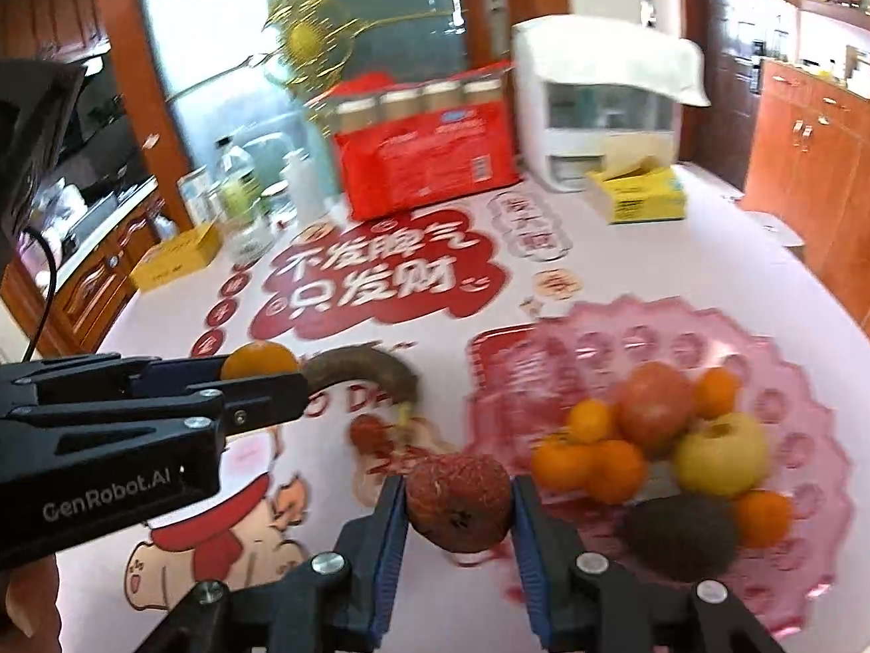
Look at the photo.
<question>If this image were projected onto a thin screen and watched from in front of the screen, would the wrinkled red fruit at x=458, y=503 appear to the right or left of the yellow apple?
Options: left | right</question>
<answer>left</answer>
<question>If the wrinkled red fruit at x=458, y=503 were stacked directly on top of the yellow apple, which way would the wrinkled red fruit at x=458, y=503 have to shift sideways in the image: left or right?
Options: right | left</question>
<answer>right</answer>
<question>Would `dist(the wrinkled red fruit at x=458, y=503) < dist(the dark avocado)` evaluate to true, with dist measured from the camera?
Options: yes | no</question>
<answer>yes</answer>
